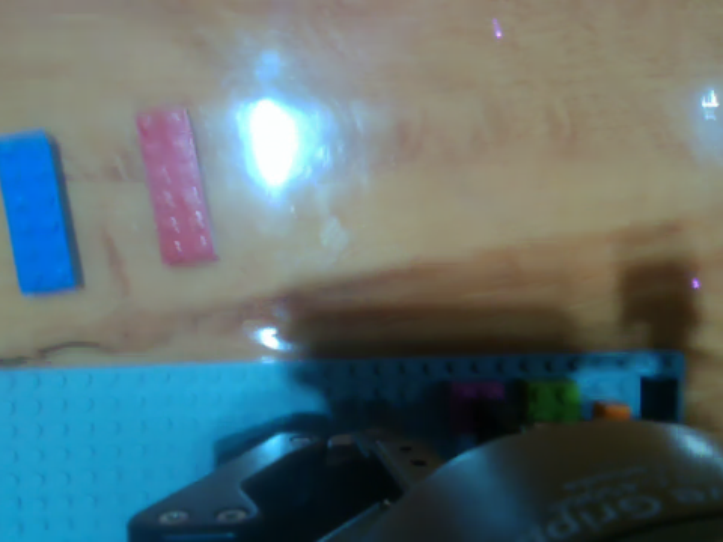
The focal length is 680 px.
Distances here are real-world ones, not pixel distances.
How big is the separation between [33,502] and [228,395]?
0.231 feet

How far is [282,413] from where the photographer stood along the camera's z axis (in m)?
0.219

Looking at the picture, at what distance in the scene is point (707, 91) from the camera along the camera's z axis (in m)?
0.231

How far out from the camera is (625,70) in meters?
0.227

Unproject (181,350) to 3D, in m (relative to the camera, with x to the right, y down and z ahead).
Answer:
(-0.058, 0.026, 0.218)

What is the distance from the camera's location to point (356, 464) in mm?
141

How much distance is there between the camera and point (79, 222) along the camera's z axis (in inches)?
8.35

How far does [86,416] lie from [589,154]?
0.601ft

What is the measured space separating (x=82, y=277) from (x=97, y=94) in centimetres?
5.8

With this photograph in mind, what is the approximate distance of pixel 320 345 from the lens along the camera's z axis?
0.732ft

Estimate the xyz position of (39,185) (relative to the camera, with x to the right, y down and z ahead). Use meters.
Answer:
(-0.097, -0.026, 0.201)

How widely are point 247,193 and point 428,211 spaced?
2.32 inches

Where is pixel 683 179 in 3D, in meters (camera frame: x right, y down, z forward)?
(0.106, -0.030, 0.232)

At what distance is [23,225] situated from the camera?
200 mm

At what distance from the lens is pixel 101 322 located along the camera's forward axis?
0.215 metres

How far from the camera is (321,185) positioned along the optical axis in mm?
219

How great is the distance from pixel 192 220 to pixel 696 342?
17.2cm

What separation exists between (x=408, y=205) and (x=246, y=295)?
0.061 metres
